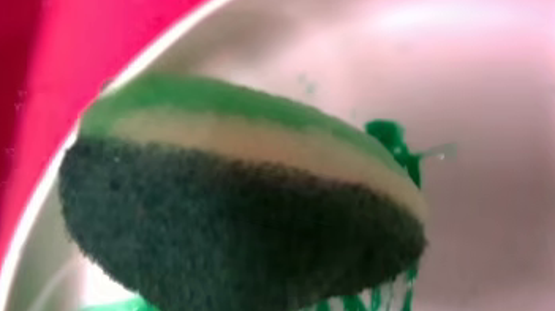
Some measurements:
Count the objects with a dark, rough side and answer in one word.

One

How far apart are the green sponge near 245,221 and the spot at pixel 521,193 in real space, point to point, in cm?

8.2

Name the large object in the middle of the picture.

a sponge

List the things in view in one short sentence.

There is a sponge with a dark scrubbing side, a pale dish or bowl with green liquid in it, and a red surface.

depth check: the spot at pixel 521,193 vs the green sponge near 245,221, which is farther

spot at pixel 521,193

